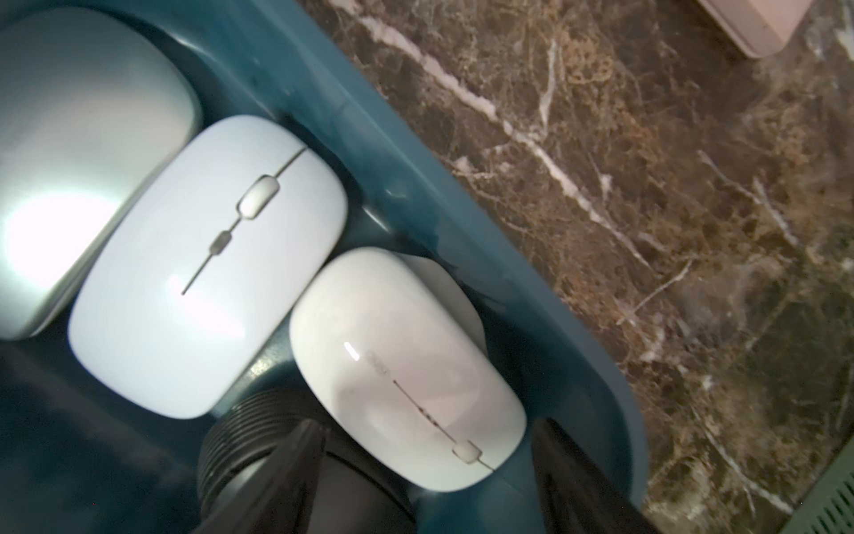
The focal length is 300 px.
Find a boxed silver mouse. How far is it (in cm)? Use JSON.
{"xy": [83, 139], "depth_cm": 9.4}
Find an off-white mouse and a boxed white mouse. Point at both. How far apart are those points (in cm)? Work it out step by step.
Off-white mouse: at (407, 369), depth ~ 10.5 cm
Boxed white mouse: at (208, 269), depth ~ 10.0 cm
Gap across the image ~ 7.4 cm
Depth gap = 10.5 - 10.0 = 0.5 cm
Straight-line distance = sqrt(gap across the image**2 + depth gap**2) = sqrt(7.4**2 + 0.5**2) = 7.4 cm
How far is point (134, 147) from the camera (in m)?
0.098
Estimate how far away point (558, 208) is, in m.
0.144
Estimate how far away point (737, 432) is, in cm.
17.8
